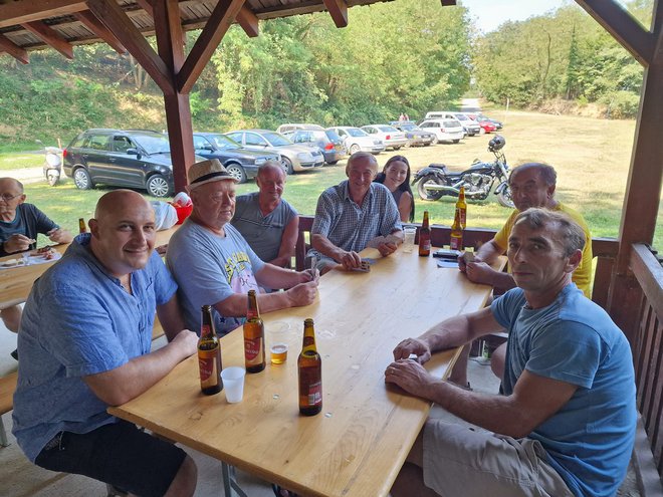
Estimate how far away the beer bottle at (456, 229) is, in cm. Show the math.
Edge pixels: (457, 208), (455, 250)
Real span ≈ 26.6 cm
Span in pixels = √((457 - 455)² + (250 - 208)²) = 42 px
Focal length ≈ 430 px
Distance from the camera = focal length × real span / span in pixels = 430 × 26.6 / 42 = 272.3 cm
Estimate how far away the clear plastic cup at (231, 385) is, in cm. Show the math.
Edge pixels: (233, 366), (233, 403)
Real span ≈ 10.4 cm
Span in pixels = 403 - 366 = 37 px
Distance from the camera = focal length × real span / span in pixels = 430 × 10.4 / 37 = 120.9 cm
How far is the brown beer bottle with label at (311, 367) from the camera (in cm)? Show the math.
Edge pixels: (308, 318), (310, 416)
Real span ≈ 26.1 cm
Span in pixels = √((310 - 308)² + (416 - 318)²) = 98 px
Distance from the camera = focal length × real span / span in pixels = 430 × 26.1 / 98 = 114.5 cm
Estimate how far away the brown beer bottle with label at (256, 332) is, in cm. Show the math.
Edge pixels: (251, 290), (256, 373)
Real span ≈ 26.4 cm
Span in pixels = √((256 - 251)² + (373 - 290)²) = 83 px
Distance from the camera = focal length × real span / span in pixels = 430 × 26.4 / 83 = 136.8 cm
